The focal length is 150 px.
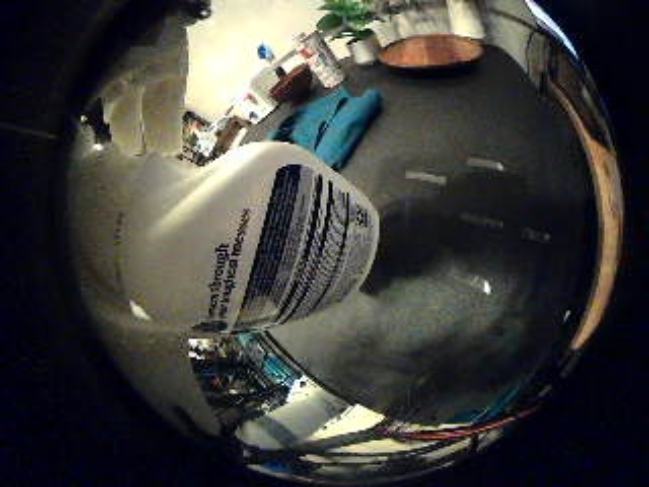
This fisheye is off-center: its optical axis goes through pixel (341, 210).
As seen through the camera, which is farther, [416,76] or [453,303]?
[416,76]

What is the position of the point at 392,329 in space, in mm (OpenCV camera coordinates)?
(51, 134, 131)

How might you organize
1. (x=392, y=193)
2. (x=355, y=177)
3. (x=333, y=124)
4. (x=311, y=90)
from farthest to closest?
(x=311, y=90)
(x=333, y=124)
(x=355, y=177)
(x=392, y=193)

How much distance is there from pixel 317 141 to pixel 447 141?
22.7cm

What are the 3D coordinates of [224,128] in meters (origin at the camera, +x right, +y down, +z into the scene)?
(-1.089, -0.691, 1.036)

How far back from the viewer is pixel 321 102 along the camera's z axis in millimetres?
358

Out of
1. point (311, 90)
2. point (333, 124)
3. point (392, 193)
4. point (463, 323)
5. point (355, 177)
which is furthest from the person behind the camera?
point (311, 90)

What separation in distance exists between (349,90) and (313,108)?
0.11m

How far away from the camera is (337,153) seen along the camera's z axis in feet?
0.77

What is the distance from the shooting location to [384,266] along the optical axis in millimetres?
162

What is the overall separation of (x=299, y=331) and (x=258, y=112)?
0.80 meters

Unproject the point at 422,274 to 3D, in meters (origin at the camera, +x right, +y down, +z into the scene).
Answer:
(0.081, 0.072, 0.140)

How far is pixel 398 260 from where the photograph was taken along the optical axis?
6.19 inches

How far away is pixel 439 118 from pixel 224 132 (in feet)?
5.20

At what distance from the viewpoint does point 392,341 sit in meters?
0.12

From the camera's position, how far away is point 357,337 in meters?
0.14

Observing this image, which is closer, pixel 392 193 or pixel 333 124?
pixel 392 193

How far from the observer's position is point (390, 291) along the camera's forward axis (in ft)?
0.49

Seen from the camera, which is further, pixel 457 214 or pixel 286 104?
pixel 286 104

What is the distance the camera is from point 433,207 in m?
0.16

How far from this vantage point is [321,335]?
162 mm

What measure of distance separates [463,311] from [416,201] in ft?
0.43

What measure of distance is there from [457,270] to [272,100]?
32.07 inches
